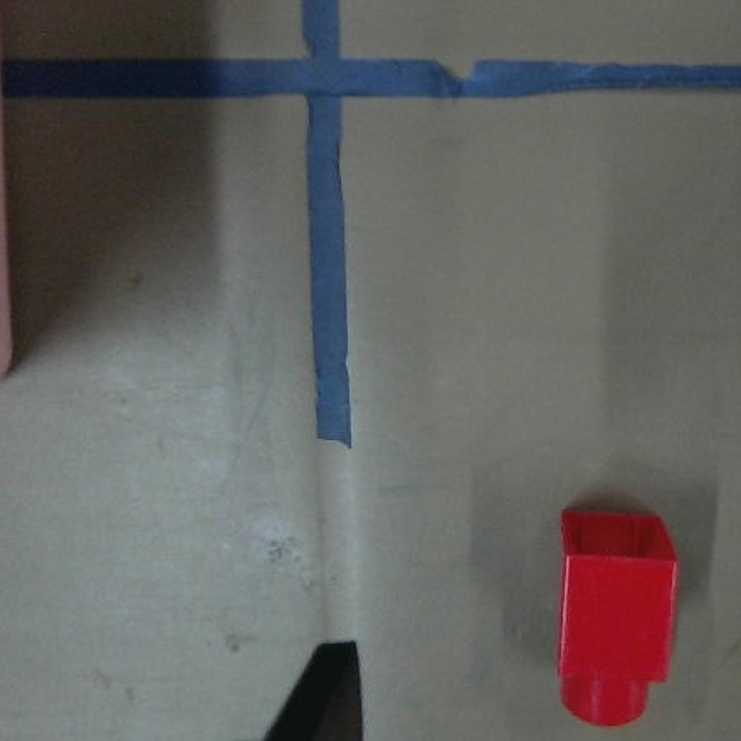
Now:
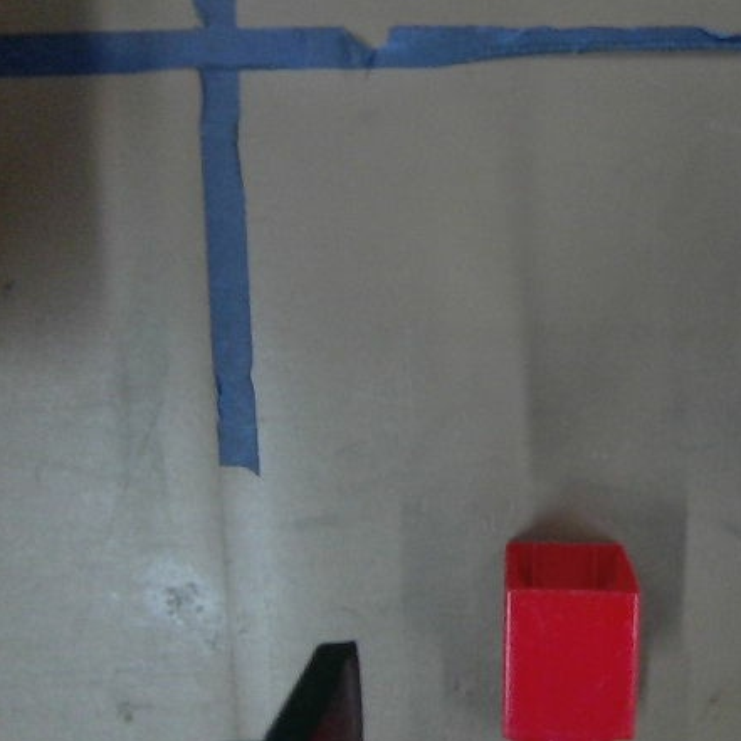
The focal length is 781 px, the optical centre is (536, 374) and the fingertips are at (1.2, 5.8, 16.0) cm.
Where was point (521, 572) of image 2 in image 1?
[573, 537]
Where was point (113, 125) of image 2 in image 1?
[230, 142]
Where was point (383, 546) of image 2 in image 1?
[455, 511]
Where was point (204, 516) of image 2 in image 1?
[302, 481]
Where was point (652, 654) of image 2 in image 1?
[682, 609]
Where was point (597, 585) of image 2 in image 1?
[638, 551]
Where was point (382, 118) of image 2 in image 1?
[466, 141]
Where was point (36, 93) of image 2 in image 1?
[164, 113]
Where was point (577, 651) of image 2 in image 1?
[623, 609]
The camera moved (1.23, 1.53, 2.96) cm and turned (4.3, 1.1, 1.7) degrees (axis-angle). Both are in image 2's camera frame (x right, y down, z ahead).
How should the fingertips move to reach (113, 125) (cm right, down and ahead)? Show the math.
Same point in image 1: (230, 142)
Lens distortion: small
With the camera's turn undone = (230, 142) rotated by (-4.3, -1.1, -1.7) degrees = (213, 212)
Disparity in x = 213 - 113 = 100 px
Pixels from centre = 213 - 536 = -323 px
Depth = (focal length · move right - pixels from centre · move ahead) / disparity = (781 · 1.23 - (-323) · 2.96) / 100 = (960.63 - (-956.08)) / 100 = 1916.71 / 100 = 19.2 cm
Right of the camera = (x - centre x) · depth / focal length = (113 - 536) · 19.2 / 781 = -10.4 cm
Down from the camera = (y - centre y) · depth / focal length = (125 - 374) · 19.2 / 781 = -6.1 cm
Offset = (right, down, depth) - fingertips = (-10.4, -6.1, 19.2) - (1.2, 5.8, 16.0) = (-11.6, -11.9, 3.2) cm
Would the fingertips close on that exact spot? no
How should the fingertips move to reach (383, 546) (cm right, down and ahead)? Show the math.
Same point in image 1: (455, 511)
Lens distortion: small
With the camera's turn undone = (455, 511) rotated by (-4.3, -1.1, -1.7) degrees = (443, 575)
Disparity in x = 443 - 383 = 60 px
Pixels from centre = 443 - 536 = -93 px
Depth = (focal length · move right - pixels from centre · move ahead) / disparity = (781 · 1.23 - (-93) · 2.96) / 60 = (960.63 - (-275.28)) / 60 = 1235.91 / 60 = 20.6 cm
Right of the camera = (x - centre x) · depth / focal length = (383 - 536) · 20.6 / 781 = -4.0 cm
Down from the camera = (y - centre y) · depth / focal length = (546 - 374) · 20.6 / 781 = 4.5 cm
Offset = (right, down, depth) - fingertips = (-4.0, 4.5, 20.6) - (1.2, 5.8, 16.0) = (-5.2, -1.3, 4.6) cm
Would the fingertips close on that exact spot? no
